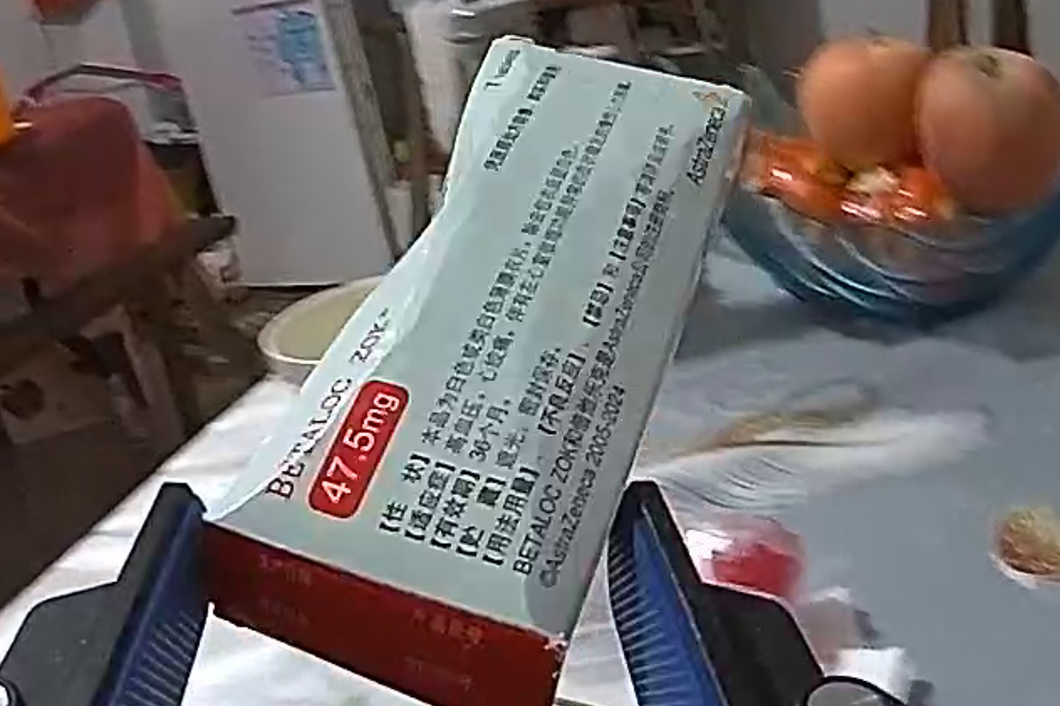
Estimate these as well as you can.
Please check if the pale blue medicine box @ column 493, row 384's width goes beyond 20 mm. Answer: Yep.
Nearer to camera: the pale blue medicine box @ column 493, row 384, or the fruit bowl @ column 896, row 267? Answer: Going with the pale blue medicine box.
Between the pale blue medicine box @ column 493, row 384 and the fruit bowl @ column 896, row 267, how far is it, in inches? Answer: Somewhere around 17.7 in.
